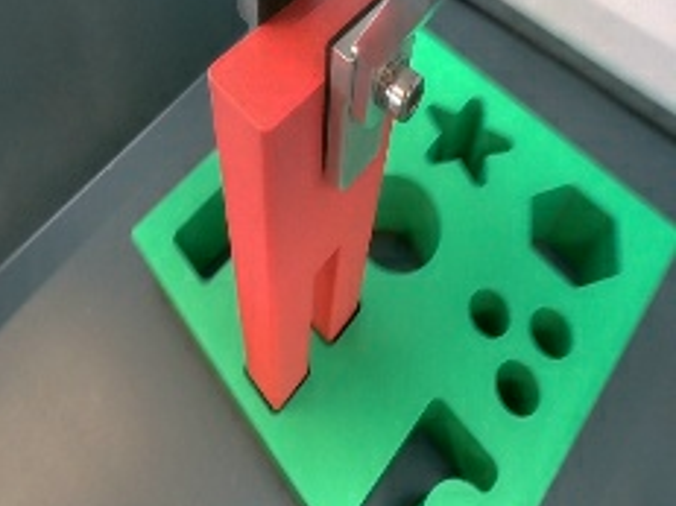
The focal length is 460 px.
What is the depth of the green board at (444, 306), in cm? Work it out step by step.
Real span ≈ 24.0 cm
Edge pixels: (258, 431), (623, 188)
Apparent span = √((623 − 258)² + (431 − 188)²) = 438 px
Depth = focal length × real span ÷ apparent span = 460 × 24.0 ÷ 438 = 25.2 cm
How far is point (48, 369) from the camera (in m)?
0.298
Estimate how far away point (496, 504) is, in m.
0.209
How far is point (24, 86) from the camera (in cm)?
30.7
